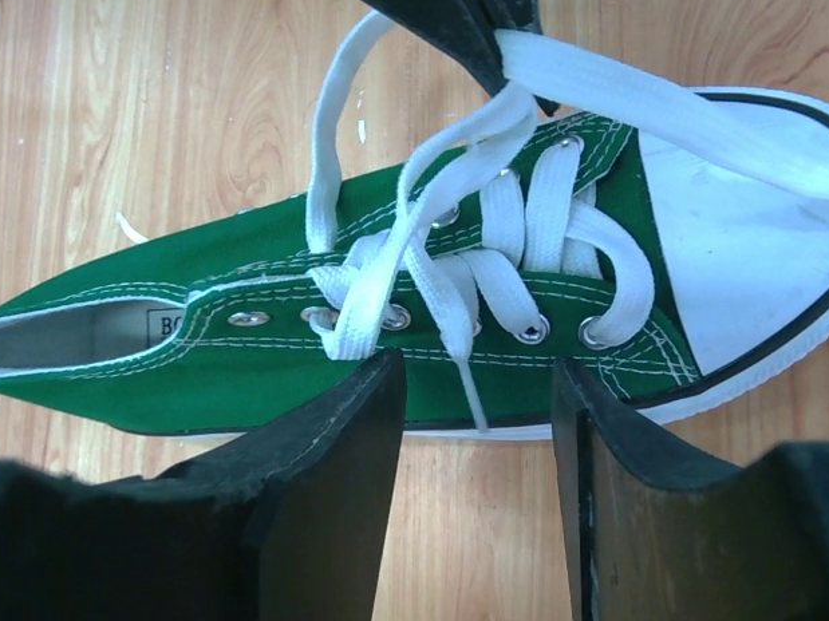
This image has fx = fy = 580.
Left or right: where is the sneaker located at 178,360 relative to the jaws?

left

